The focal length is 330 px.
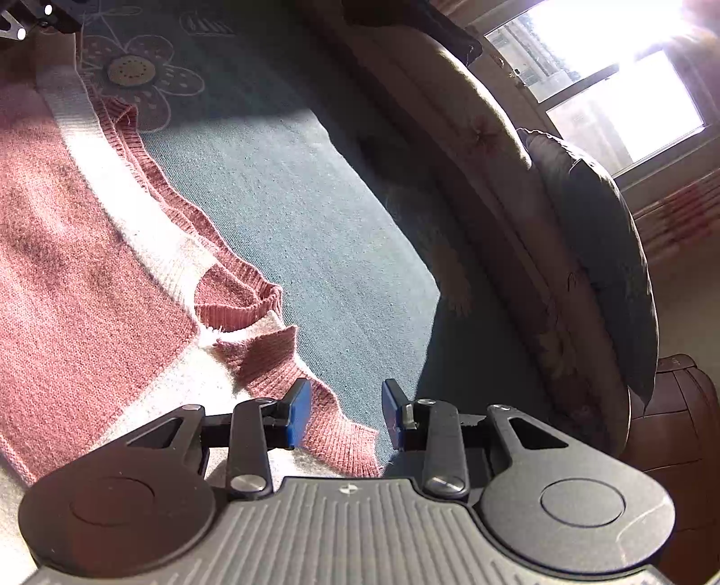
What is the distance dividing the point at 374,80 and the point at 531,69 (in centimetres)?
180.0

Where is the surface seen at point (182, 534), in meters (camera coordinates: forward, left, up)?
(0.039, 0.027, -0.036)

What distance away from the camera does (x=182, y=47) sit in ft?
0.843

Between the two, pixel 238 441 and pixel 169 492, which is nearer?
pixel 169 492

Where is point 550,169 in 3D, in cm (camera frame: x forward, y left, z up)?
(51.4, -37.8, 26.5)

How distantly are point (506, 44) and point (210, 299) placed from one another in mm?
2383

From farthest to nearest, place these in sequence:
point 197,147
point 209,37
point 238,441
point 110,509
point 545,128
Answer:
point 545,128
point 209,37
point 197,147
point 238,441
point 110,509

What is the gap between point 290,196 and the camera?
29.0 cm

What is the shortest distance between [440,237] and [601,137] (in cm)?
199.7

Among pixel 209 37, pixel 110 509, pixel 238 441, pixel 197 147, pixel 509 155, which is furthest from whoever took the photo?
pixel 509 155

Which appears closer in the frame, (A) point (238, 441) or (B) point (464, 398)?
(A) point (238, 441)

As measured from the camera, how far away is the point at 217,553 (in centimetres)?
3.8

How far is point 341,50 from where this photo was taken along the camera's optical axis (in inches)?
20.96

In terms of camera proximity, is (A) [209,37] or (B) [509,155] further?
(B) [509,155]

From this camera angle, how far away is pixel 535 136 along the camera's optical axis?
0.632 meters

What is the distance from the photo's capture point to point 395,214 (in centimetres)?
42.2

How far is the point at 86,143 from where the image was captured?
5.66 inches

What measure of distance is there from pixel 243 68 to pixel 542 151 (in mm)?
587

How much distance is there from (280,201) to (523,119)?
80.00 inches

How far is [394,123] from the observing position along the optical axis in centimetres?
57.6

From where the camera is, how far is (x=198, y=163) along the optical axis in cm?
22.6

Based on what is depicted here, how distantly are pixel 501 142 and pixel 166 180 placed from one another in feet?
1.840

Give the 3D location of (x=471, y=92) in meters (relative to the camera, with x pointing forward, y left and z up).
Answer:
(0.500, -0.225, 0.402)
